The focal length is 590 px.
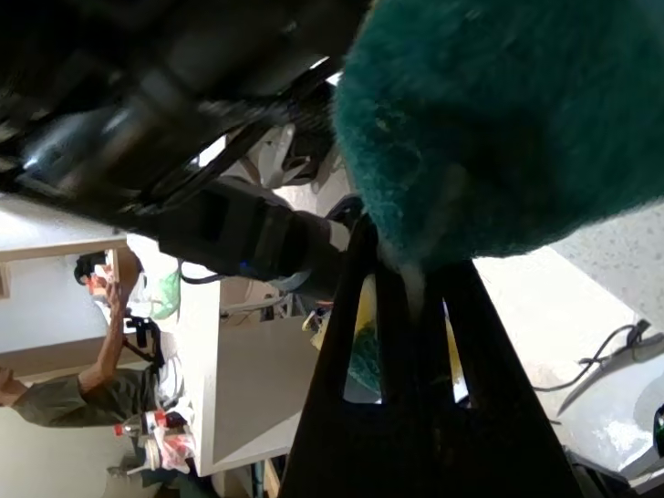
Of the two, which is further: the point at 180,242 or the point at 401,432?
the point at 180,242

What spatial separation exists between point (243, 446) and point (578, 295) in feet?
3.51

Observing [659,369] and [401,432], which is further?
[659,369]

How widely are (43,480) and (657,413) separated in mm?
3463

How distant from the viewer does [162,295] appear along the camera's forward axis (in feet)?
5.31

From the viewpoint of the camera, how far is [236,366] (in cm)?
206.8

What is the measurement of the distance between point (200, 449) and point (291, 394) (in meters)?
0.50

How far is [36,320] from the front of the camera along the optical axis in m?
4.55

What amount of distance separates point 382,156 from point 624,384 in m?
1.18

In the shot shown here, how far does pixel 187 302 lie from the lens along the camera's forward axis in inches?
62.39

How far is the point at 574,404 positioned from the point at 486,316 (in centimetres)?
126.4

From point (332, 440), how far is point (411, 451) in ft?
0.04

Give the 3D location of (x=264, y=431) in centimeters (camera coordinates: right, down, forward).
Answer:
(-21.5, 58.6, 187.9)

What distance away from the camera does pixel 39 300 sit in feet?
15.25

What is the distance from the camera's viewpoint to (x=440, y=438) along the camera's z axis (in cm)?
8.3

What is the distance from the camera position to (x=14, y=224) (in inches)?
118.50

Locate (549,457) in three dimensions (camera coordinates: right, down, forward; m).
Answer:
(0.030, 0.028, 0.079)

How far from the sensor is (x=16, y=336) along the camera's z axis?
440.1cm

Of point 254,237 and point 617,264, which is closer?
point 617,264

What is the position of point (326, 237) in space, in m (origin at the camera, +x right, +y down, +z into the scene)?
(-0.006, -0.011, 0.585)

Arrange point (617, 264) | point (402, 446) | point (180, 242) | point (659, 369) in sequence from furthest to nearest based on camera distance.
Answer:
point (659, 369) → point (180, 242) → point (617, 264) → point (402, 446)

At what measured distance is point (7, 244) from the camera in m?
3.00

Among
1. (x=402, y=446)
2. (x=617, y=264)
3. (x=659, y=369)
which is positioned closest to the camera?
(x=402, y=446)
